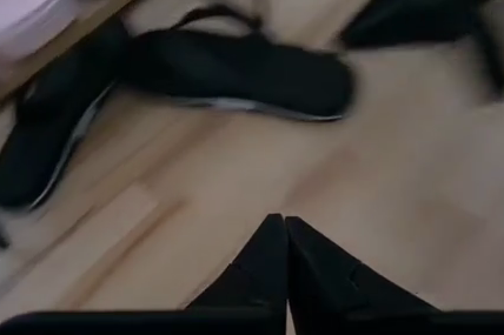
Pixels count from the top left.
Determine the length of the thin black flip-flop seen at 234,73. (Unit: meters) about 0.270 meters
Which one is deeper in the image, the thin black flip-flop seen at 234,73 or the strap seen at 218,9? the strap
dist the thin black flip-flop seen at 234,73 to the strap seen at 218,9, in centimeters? about 13.9 centimeters
